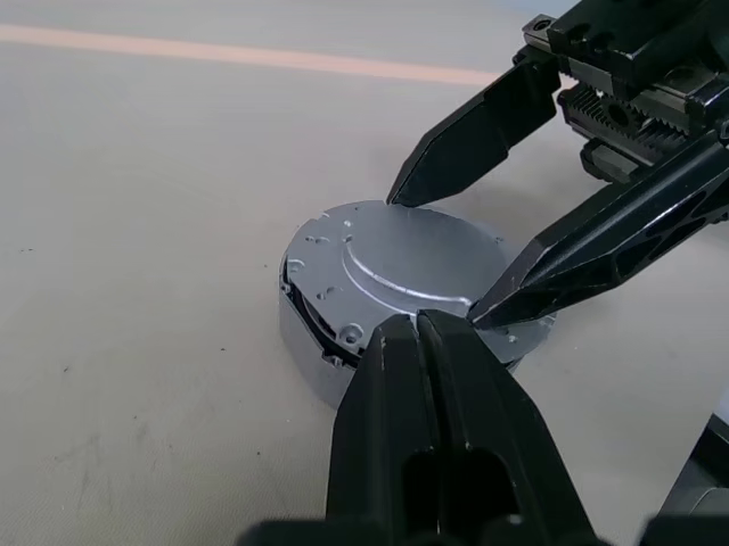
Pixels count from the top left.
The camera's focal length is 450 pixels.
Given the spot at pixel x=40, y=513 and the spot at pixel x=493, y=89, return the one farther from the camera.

the spot at pixel x=493, y=89

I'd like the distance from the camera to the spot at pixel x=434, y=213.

around 17.0 cm

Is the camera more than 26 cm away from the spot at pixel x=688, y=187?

no

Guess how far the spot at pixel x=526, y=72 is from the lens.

around 15.6 cm

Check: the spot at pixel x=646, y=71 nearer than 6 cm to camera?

no

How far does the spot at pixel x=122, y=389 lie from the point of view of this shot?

around 13.8 cm

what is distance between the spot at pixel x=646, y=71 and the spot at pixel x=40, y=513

around 19.2 cm

